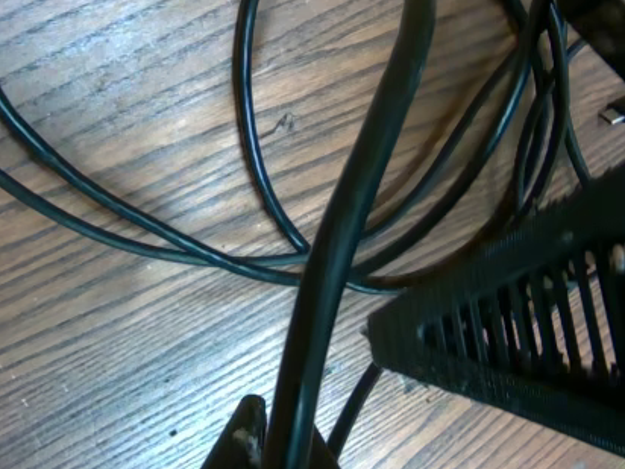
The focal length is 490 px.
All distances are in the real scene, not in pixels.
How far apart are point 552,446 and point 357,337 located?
5.71 inches

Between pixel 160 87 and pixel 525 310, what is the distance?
12.3cm

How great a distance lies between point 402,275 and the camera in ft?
0.679

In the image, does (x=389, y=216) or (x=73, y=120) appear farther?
(x=389, y=216)

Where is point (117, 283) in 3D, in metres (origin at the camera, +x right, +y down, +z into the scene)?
(-0.065, 0.016, 0.159)

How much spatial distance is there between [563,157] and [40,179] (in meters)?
0.217

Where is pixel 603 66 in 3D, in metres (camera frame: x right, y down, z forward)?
(0.131, -0.076, 0.234)

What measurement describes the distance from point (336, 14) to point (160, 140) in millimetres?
76

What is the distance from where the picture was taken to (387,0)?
7.22 inches

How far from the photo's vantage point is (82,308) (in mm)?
156

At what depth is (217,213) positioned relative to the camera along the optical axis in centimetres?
17.0

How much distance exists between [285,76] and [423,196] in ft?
0.245

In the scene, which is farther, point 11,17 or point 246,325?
point 246,325

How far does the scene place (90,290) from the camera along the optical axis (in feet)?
0.512

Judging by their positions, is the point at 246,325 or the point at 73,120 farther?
the point at 246,325

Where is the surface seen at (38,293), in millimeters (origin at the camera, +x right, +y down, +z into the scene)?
(-87, 19, 150)

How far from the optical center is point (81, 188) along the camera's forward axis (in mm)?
148

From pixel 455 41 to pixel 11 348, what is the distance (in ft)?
0.638

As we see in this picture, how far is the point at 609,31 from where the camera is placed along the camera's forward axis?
12.8 cm

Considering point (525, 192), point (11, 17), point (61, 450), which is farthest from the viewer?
point (525, 192)

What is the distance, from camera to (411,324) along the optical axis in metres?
0.131

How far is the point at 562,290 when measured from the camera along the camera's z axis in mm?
111

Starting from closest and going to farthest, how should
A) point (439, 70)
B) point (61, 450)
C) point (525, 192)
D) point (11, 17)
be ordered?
point (11, 17) → point (61, 450) → point (439, 70) → point (525, 192)
